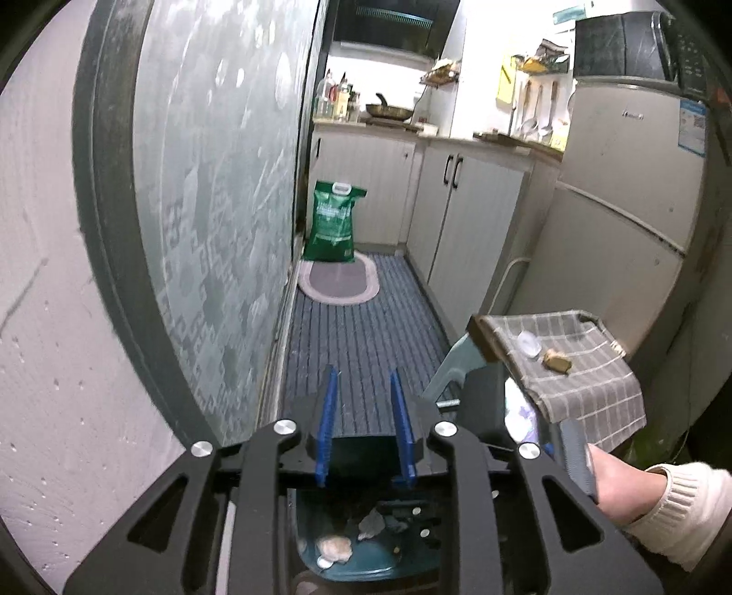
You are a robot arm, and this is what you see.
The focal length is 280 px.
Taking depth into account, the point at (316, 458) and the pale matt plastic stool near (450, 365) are 39.9 centimetres apart.
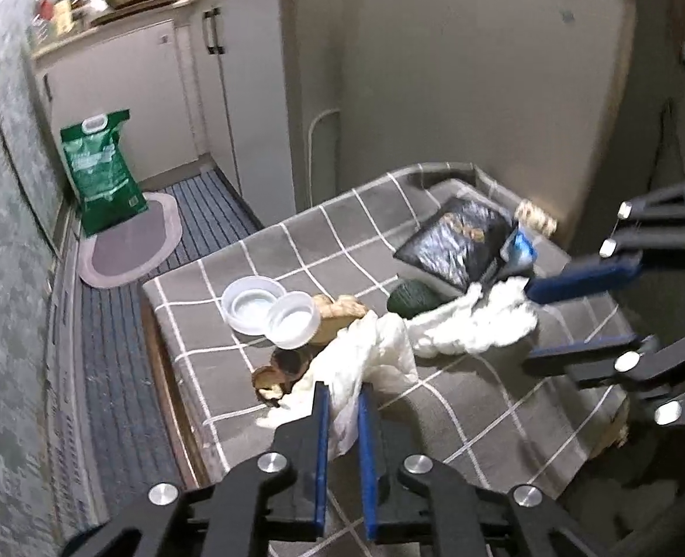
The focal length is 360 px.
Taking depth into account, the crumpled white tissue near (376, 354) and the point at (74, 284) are 107.9 centimetres apart.
